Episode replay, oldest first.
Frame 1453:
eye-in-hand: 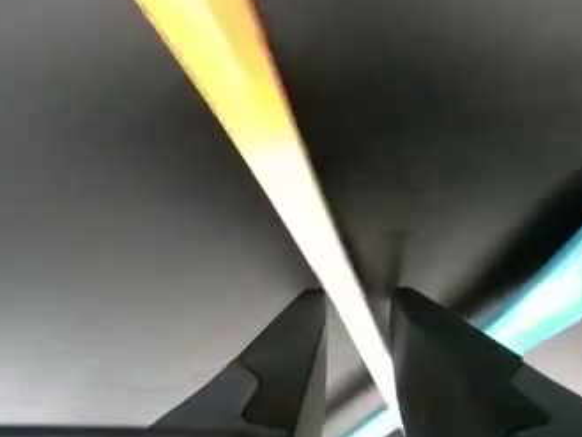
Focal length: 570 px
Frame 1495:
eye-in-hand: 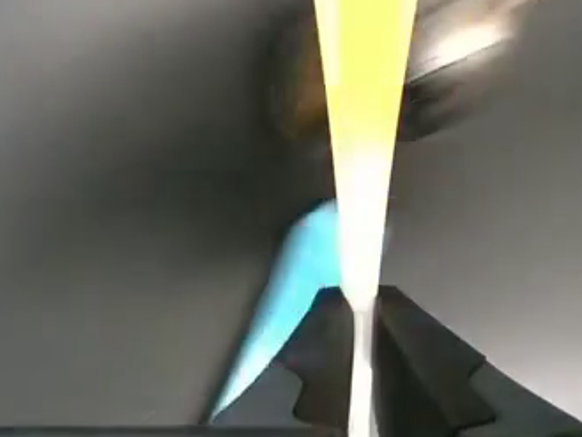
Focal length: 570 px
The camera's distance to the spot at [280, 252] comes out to 6 inches.
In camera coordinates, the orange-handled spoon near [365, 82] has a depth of 4 inches.
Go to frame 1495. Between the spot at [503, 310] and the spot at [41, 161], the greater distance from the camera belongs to the spot at [503, 310].
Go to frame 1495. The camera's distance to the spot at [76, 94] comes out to 5 inches.
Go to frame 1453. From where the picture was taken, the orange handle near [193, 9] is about 4 inches away.
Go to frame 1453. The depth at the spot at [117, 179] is 5 inches.
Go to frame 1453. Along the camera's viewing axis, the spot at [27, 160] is 5 inches out.
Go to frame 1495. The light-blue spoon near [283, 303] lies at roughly 6 inches from the camera.
